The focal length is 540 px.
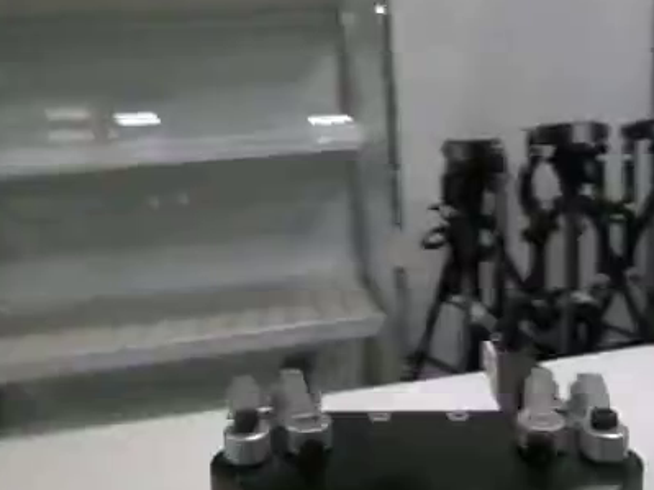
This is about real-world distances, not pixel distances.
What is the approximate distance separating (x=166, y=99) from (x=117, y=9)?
0.721ft

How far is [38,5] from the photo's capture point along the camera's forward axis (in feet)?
3.876

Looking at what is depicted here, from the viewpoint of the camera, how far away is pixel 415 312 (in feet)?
5.063

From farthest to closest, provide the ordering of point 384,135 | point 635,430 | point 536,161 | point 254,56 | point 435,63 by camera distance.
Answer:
point 435,63 > point 254,56 > point 536,161 > point 384,135 > point 635,430

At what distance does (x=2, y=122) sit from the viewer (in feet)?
4.310

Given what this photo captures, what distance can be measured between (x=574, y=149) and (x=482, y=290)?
1.319 feet

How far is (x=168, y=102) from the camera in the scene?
4.419 feet

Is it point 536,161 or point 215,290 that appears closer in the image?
point 536,161

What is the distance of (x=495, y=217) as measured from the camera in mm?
1095

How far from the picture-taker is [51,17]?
1264mm

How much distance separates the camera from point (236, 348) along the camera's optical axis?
3.471 feet

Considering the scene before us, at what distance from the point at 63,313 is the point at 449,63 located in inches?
47.54

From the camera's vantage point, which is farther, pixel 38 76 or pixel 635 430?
pixel 38 76

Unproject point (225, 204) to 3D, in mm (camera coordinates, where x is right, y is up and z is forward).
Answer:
(-253, 104, 1395)

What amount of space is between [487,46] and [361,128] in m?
0.734

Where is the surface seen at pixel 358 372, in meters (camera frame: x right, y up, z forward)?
(0.085, -0.338, 1.443)

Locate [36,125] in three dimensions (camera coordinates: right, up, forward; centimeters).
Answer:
(-67.9, 28.3, 132.3)

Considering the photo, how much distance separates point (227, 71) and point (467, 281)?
776mm

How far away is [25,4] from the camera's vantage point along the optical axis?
116.4 cm

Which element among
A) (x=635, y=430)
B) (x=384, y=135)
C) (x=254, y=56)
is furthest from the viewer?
(x=254, y=56)

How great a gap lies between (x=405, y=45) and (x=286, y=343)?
0.943m

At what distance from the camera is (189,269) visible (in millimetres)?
1410

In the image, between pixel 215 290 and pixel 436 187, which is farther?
pixel 436 187
